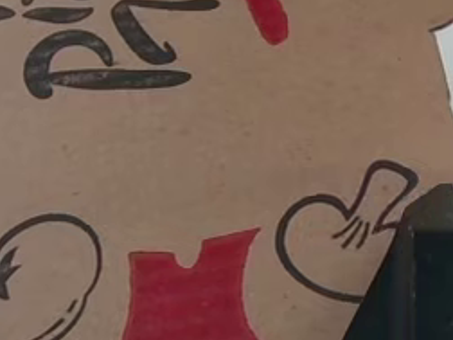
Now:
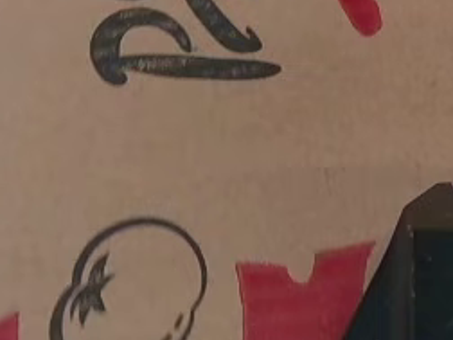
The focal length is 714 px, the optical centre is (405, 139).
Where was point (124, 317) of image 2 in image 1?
[24, 303]
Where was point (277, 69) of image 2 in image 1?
[188, 77]
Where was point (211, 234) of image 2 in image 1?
[110, 228]
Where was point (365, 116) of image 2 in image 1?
[264, 116]
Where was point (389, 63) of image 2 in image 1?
[291, 68]
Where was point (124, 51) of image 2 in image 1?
[53, 68]
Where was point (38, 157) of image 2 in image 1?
out of view
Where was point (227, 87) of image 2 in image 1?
[140, 96]
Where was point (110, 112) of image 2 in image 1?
[34, 122]
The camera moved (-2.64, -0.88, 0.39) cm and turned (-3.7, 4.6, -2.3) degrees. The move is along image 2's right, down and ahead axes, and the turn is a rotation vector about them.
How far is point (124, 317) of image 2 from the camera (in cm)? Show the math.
In image 1: (24, 303)
Lens distortion: small
Without the rotation = (24, 303) rotated by (3.7, -4.6, 2.3) degrees = (-53, 245)
Disparity in x = -53 - 124 = -177 px
Pixels from centre = -53 - 405 = -458 px
Depth = (focal length · move right - pixels from centre · move ahead) / disparity = (714 · (-2.64) - (-458) · 0.39) / (-177) = (-1884.96 - (-178.62)) / (-177) = -1706.34 / (-177) = 9.6 cm
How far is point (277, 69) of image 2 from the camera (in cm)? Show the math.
In image 1: (188, 77)
Lens distortion: small
Without the rotation = (188, 77) rotated by (3.7, -4.6, 2.3) degrees = (125, 18)
Disparity in x = 125 - 277 = -152 px
Pixels from centre = 125 - 405 = -280 px
Depth = (focal length · move right - pixels from centre · move ahead) / disparity = (714 · (-2.64) - (-280) · 0.39) / (-152) = (-1884.96 - (-109.2)) / (-152) = -1775.76 / (-152) = 11.7 cm
